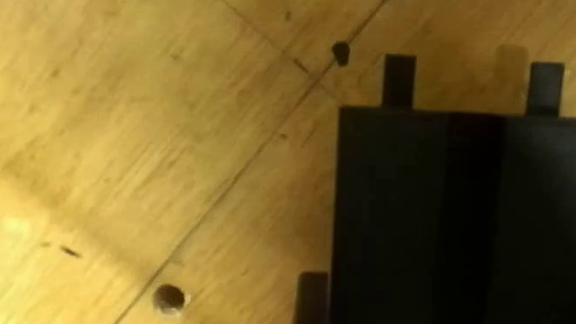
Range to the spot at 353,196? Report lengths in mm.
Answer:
149 mm
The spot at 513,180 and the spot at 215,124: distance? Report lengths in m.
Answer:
0.088 m
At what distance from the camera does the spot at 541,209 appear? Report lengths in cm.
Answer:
14.0 cm
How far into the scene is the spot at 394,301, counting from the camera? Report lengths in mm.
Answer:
148 mm
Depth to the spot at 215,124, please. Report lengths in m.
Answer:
0.188 m
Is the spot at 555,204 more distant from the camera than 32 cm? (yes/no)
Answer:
no
